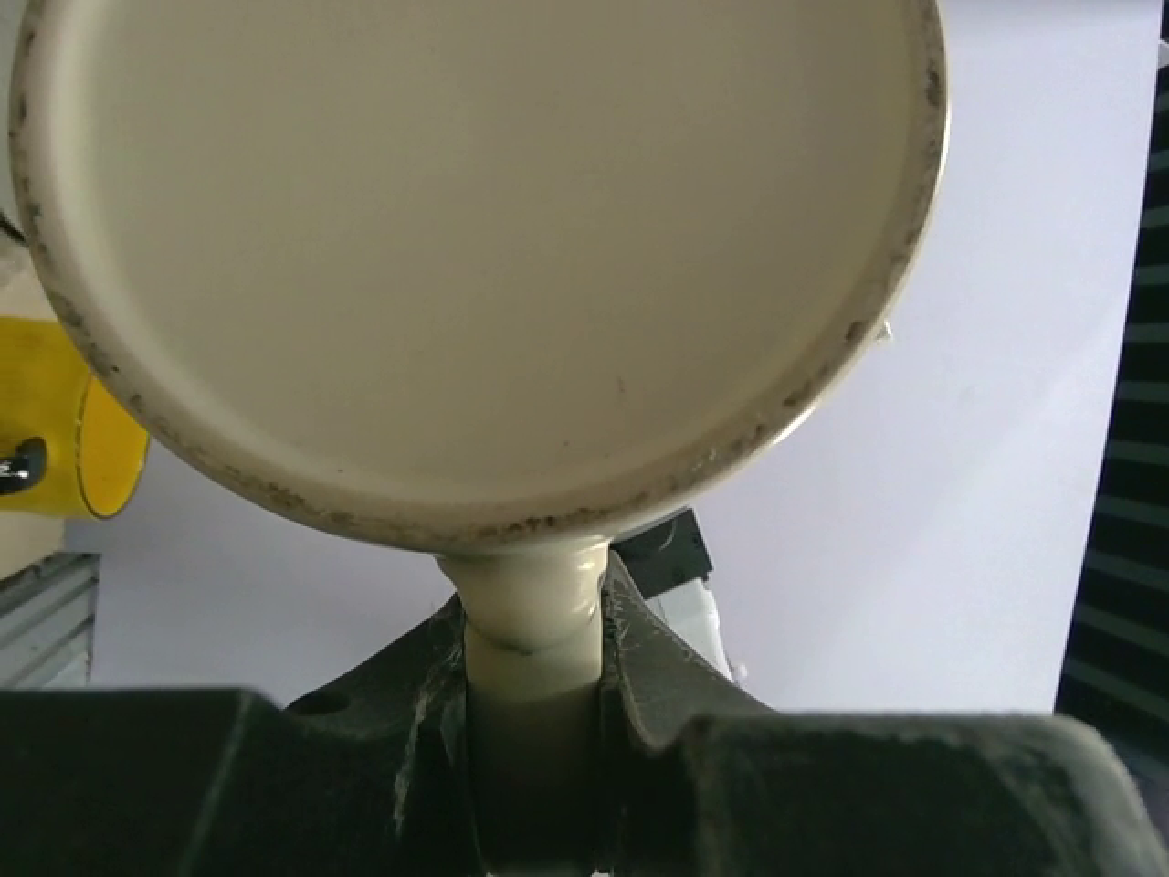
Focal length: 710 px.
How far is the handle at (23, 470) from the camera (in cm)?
28.7
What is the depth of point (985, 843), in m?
0.029
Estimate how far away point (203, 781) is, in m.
0.031
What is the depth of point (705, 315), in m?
0.080
